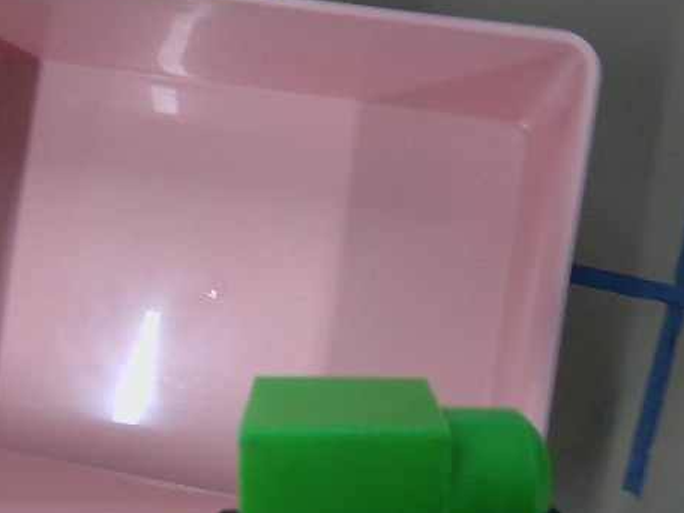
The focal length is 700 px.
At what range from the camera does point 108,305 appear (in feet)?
1.270

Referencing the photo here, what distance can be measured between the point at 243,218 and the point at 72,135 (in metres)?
0.108

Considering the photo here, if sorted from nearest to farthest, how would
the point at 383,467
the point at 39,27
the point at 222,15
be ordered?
the point at 383,467, the point at 222,15, the point at 39,27

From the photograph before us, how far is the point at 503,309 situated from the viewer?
1.197 ft

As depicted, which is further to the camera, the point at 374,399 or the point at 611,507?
the point at 611,507

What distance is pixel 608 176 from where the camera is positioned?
366 mm

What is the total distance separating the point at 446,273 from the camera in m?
0.369

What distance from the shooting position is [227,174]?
0.384 metres

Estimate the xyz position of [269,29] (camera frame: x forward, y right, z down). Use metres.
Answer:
(0.298, -0.031, -0.095)

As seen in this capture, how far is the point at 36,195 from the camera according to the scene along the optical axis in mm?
394

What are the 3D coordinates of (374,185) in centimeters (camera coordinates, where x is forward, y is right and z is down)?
(37.5, 1.7, -3.8)

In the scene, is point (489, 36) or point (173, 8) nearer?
point (489, 36)

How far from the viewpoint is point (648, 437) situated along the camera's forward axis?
0.357m

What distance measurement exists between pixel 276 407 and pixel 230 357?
255 millimetres

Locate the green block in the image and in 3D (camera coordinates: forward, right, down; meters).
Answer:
(354,509), at (0.121, 0.002, 0.045)

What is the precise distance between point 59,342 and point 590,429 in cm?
29.3

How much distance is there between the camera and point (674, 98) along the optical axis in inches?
14.34

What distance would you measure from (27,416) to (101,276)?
0.296ft
